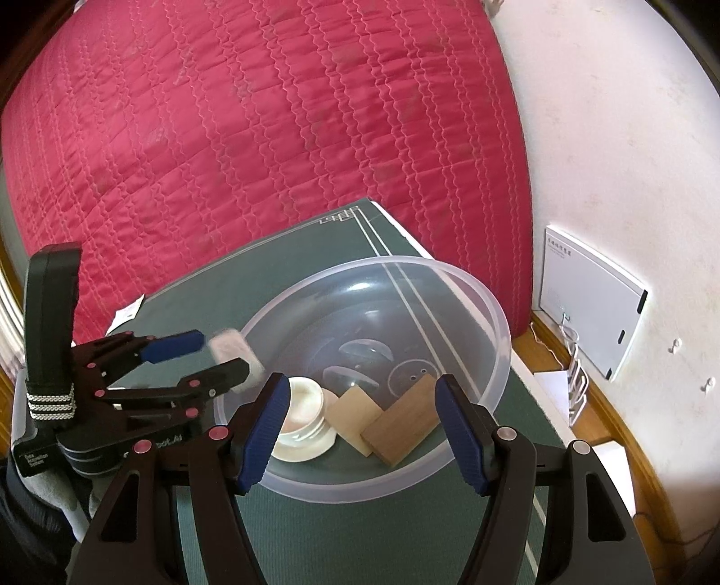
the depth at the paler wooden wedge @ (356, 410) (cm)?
16.3 cm
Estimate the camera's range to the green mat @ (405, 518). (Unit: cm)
11.8 cm
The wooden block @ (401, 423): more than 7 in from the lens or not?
Nope
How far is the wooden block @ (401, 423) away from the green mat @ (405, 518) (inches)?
2.3 in
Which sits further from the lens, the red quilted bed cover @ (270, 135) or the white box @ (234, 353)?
The red quilted bed cover
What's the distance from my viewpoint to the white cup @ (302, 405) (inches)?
6.8 in
